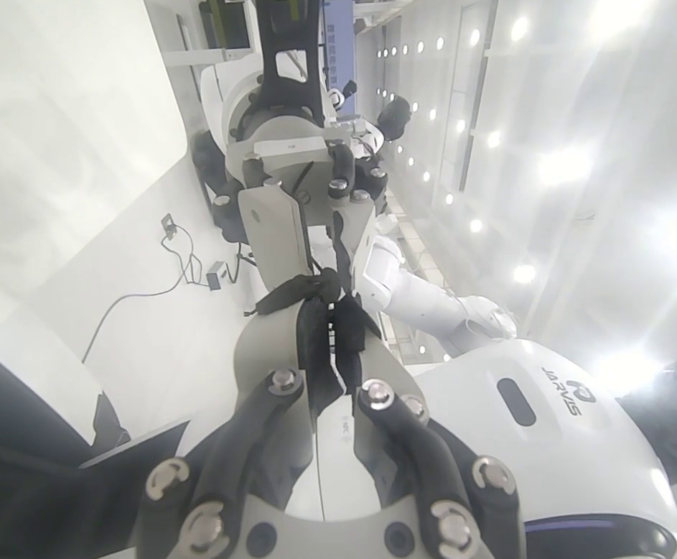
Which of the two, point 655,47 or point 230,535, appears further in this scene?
point 655,47

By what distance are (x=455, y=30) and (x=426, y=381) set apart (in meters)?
8.145

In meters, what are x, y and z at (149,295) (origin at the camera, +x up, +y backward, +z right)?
(-0.096, -1.635, -0.968)

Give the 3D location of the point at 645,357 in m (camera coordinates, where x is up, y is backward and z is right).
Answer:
(-1.056, -4.120, 4.043)

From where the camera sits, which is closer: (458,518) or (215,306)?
(458,518)

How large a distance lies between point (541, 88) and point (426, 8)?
11.495ft

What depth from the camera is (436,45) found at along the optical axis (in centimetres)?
722.7

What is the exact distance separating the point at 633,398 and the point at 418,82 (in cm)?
867.4

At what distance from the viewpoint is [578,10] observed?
480.8 cm

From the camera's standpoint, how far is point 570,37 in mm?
4926

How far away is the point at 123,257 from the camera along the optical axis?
1.479 metres

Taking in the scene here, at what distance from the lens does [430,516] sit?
57 millimetres

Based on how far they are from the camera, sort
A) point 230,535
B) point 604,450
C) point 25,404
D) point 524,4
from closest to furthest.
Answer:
point 230,535, point 604,450, point 25,404, point 524,4

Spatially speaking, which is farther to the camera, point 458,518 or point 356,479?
point 356,479

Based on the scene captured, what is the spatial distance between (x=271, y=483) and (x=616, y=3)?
21.418ft

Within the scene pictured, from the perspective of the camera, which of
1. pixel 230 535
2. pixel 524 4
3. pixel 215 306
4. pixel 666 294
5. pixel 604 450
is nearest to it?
pixel 230 535

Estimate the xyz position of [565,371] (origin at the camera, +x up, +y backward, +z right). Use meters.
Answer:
(-0.127, -0.417, 0.304)

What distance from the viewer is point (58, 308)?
1.095 metres

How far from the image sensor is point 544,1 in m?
5.251

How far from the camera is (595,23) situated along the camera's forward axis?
4614 mm

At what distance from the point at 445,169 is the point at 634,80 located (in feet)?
11.289

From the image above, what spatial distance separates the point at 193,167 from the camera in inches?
94.34

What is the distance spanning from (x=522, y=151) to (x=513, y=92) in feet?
3.391
